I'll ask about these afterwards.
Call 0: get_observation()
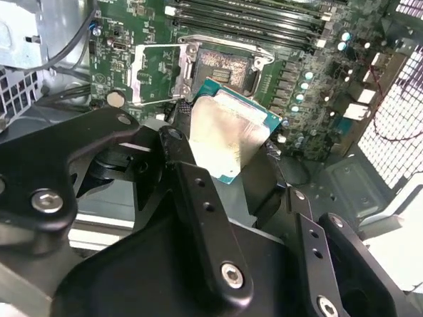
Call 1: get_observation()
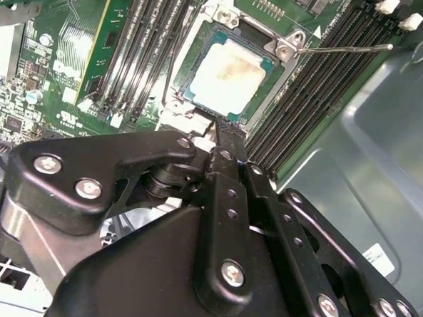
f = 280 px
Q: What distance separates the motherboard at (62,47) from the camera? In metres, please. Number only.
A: 0.188
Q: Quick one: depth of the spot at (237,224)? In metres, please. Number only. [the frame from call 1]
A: 0.080
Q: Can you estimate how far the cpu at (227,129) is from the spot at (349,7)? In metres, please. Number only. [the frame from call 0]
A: 0.220
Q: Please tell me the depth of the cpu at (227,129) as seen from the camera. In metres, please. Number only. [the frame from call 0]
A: 0.144
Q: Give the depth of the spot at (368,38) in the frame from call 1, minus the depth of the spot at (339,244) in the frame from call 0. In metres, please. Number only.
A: 0.082
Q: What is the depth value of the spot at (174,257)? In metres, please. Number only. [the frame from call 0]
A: 0.068
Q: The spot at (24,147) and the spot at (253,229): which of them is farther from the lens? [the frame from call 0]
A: spot at (253,229)
